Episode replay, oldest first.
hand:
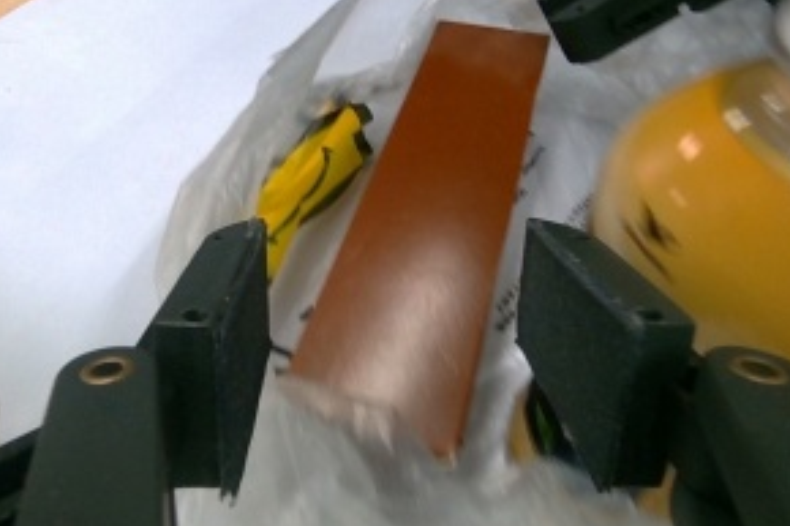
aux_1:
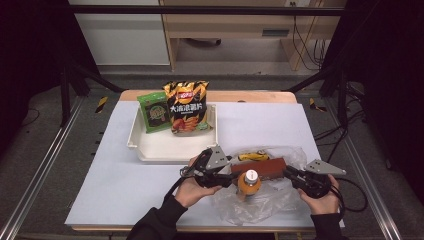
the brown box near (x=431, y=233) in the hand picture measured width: 2 inches
